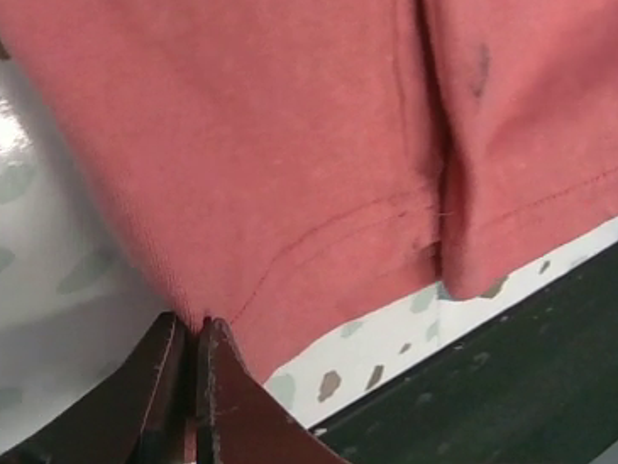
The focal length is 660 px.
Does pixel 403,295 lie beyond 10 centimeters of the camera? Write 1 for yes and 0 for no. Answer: 1
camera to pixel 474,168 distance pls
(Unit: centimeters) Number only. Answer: 20.2
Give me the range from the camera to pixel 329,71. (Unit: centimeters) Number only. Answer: 17.4
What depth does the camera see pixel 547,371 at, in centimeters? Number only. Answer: 29.5
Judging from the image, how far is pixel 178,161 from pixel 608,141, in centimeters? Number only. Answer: 15.2
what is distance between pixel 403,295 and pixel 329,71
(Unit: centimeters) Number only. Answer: 8.0
